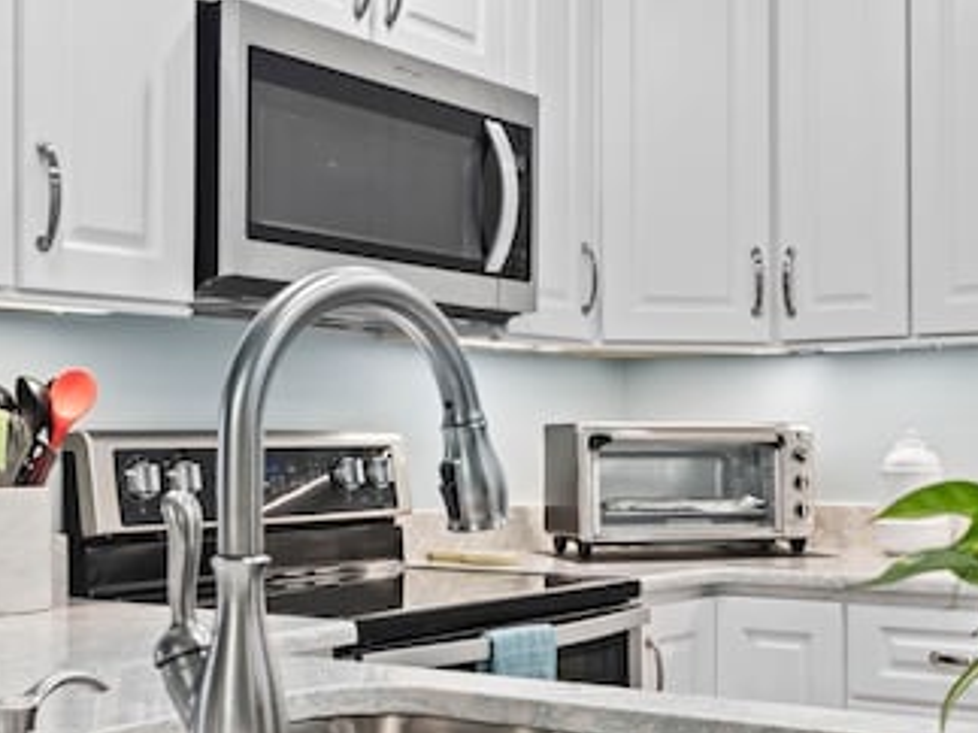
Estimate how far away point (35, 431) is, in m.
2.422
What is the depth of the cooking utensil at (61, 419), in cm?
242.2
